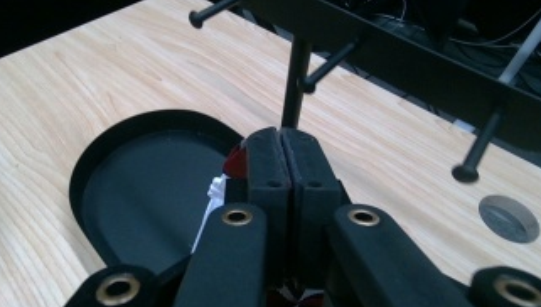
Prompt: Is the distance from the camera to point (142, 12) greater than the distance to the peg rack seen at (364, 27)? Write 1 for yes and 0 for no.
Response: 1

Prompt: i need the depth for point (536, 157)
Give it in centimetres. Just the number.
Response: 133.2

Prompt: camera to point (257, 39) distance pls
Give it in centimetres. Just the number.
Response: 50.5

Prompt: How far away does point (56, 16) sit from the point where this was shot? Give it in centimetres. Just the number.
Response: 69.8

Prompt: How distant is the peg rack seen at (364, 27) from point (107, 41)? Give it in centimetres. Just the number.
Response: 42.0

Prompt: I'm checking: point (484, 102) further than 11 cm from the camera? Write 1 for yes and 0 for no.
Response: 1

Prompt: Distance of point (107, 41) from the lens? Give it in centimetres. Just the number.
Response: 47.9

